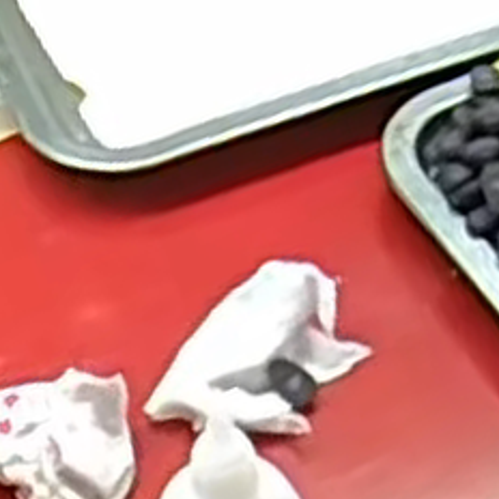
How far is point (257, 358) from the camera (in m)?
0.479
